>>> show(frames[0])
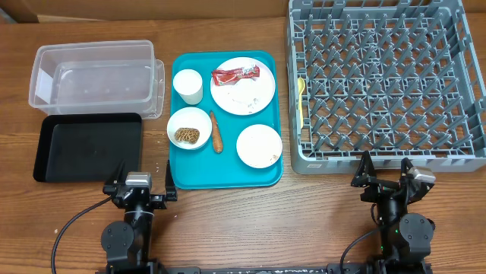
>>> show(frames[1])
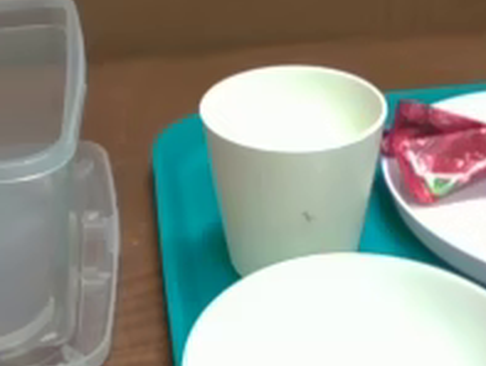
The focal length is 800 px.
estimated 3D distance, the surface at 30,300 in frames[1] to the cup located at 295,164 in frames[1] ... 0.120 meters
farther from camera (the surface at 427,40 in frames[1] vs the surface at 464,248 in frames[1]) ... the surface at 427,40 in frames[1]
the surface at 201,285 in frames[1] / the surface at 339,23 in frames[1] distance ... 0.317 meters
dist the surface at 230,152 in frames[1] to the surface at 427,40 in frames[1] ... 0.345 meters
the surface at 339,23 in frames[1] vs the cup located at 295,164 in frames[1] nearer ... the cup located at 295,164 in frames[1]
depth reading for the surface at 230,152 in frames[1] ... 0.319 meters
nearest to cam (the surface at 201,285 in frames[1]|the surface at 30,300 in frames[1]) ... the surface at 30,300 in frames[1]
